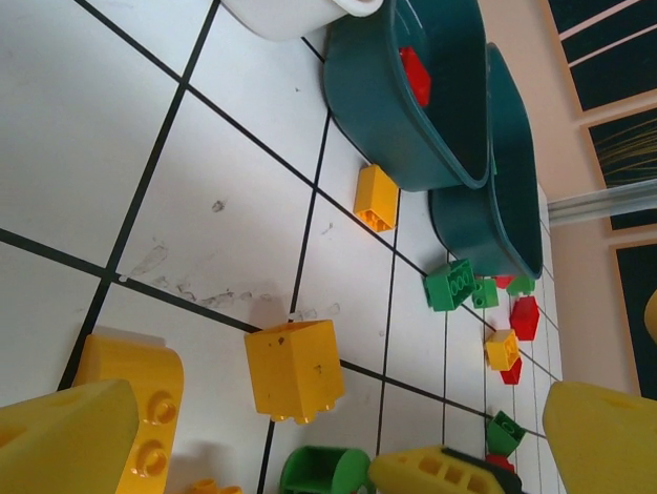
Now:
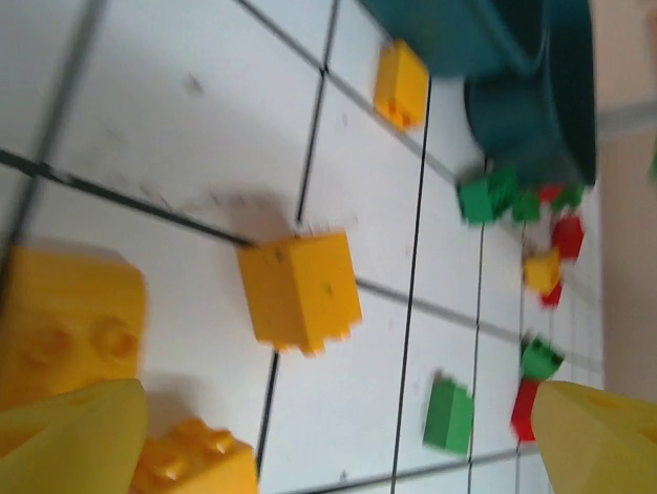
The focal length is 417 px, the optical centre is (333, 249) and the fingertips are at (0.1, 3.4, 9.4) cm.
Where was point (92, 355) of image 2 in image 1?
[146, 421]
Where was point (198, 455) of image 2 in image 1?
out of view
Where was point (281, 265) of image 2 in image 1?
[281, 348]
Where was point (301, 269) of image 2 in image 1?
[298, 352]
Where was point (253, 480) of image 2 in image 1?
out of view
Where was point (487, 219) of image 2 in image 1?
[449, 307]
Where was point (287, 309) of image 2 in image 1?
[285, 384]
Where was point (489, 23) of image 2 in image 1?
[444, 157]
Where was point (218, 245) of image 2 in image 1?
[231, 332]
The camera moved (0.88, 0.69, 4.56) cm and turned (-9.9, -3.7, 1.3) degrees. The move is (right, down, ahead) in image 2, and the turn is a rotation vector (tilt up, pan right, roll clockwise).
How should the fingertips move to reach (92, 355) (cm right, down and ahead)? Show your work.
Same point in image 1: (146, 421)
Lens distortion: small
With the camera's turn undone = (146, 421) rotated by (9.9, 3.7, -1.3) degrees = (189, 342)
Parallax in x = 189 - 92 = 97 px
Pixels from centre = 189 - 333 = -144 px
Depth = (focal length · move right - pixels from centre · move ahead) / parallax = (417 · 0.88 - (-144) · 4.56) / 97 = (366.96 - (-656.64)) / 97 = 1023.6 / 97 = 10.6 cm
Right of the camera = (x - centre x) · depth / focal length = (92 - 333) · 10.6 / 417 = -6.1 cm
Down from the camera = (y - centre y) · depth / focal length = (355 - 249) · 10.6 / 417 = 2.7 cm
From the fingertips = (right, down, depth) - fingertips = (-6.1, 2.7, 10.6) - (0.1, 3.4, 9.4) = (-6.2, -0.7, 1.2) cm
Between the fingers? no
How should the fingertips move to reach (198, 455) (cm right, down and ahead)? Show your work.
Same point in image 1: out of view, so can't triangulate
Estimated depth ≈ 12.1 cm
Right of the camera = (x - centre x) · depth / focal length = (198 - 333) · 12.1 / 417 = -3.9 cm
Down from the camera = (y - centre y) · depth / focal length = (455 - 249) · 12.1 / 417 = 6.0 cm
From the fingertips = (right, down, depth) - fingertips = (-3.9, 6.0, 12.1) - (0.1, 3.4, 9.4) = (-4.0, 2.6, 2.7) cm
Between the fingers? no
